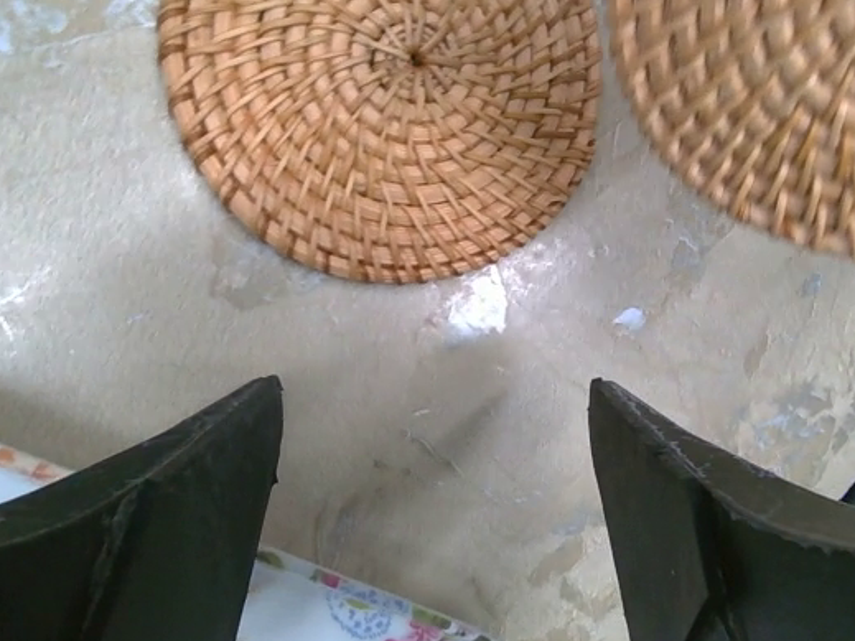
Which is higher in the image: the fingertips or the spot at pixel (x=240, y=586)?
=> The fingertips
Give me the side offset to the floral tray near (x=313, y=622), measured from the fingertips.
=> Left: 1.2 in
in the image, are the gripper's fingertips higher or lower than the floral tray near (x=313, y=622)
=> Higher
